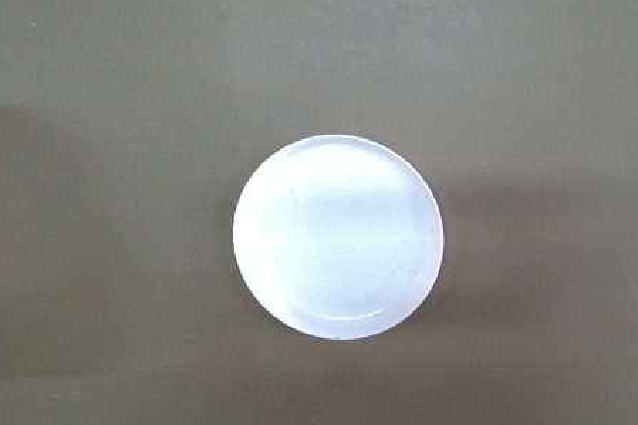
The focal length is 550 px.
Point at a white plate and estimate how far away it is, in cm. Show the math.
Position in the image: (337, 230)
Endpoints: (233, 236), (442, 236)
Span in the image = 442 - 233 = 209 px
Physical span ≈ 18.5 cm
Distance = focal length × physical span / span in the image = 550 × 18.5 / 209 = 48.7 cm
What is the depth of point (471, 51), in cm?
45.1
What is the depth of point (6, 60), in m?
0.454
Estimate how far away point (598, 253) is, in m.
0.507
